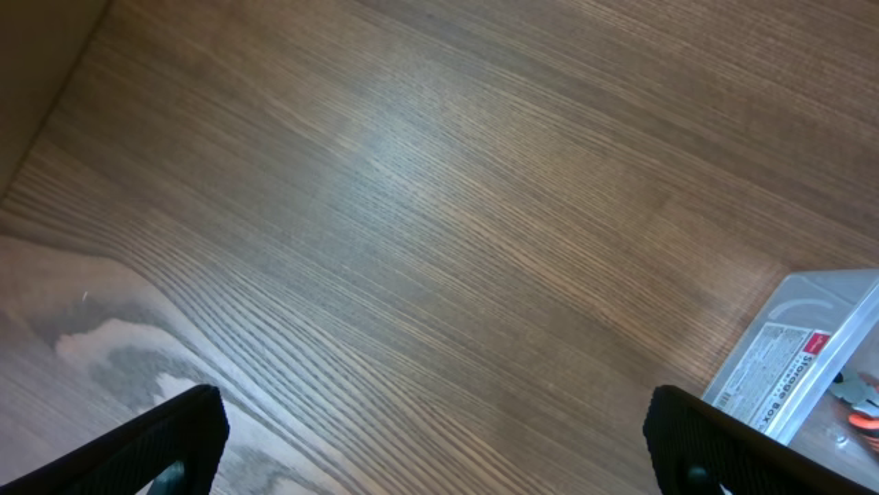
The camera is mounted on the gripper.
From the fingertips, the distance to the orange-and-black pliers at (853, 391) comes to 13.7 inches.
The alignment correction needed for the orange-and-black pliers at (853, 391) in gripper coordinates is 10.9 inches right and 5.6 inches down.
